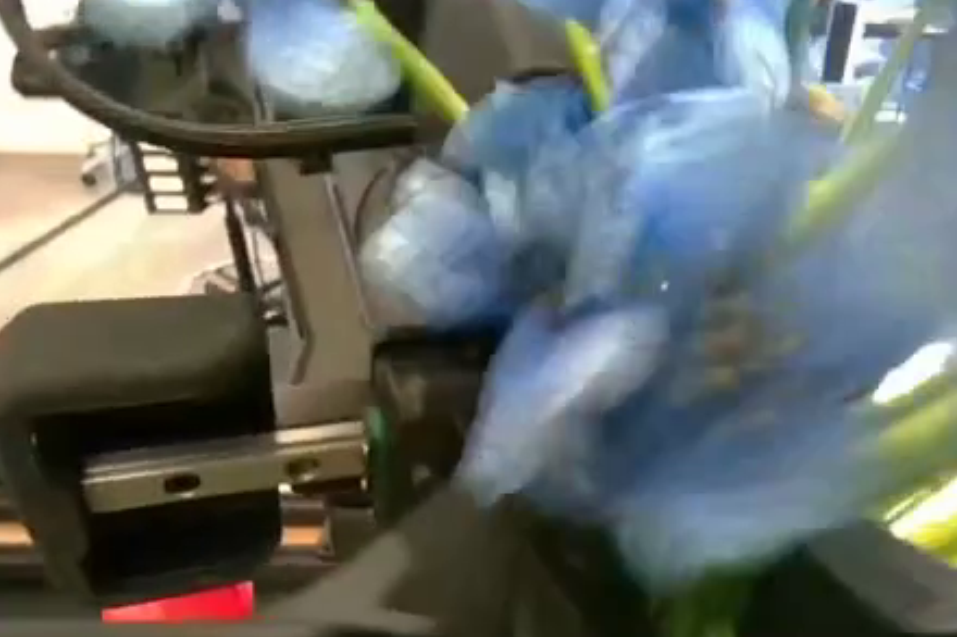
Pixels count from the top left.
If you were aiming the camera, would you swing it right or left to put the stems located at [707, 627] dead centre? Right.
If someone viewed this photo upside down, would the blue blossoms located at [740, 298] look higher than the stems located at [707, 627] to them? No.
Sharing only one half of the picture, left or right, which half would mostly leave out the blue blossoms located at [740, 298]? Left.
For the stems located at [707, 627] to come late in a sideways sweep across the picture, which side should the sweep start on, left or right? Left.
